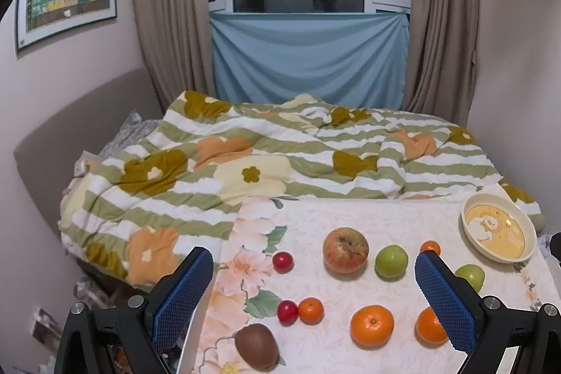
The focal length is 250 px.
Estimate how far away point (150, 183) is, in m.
0.808
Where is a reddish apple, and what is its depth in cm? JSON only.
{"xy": [346, 256], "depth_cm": 33.6}
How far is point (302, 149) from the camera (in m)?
0.978
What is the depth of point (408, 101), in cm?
149.8
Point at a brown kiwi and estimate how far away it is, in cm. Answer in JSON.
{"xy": [256, 345], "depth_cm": 23.9}
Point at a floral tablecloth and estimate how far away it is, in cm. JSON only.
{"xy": [317, 370], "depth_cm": 24.6}
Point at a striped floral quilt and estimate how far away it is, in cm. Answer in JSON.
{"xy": [252, 161], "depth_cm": 87.8}
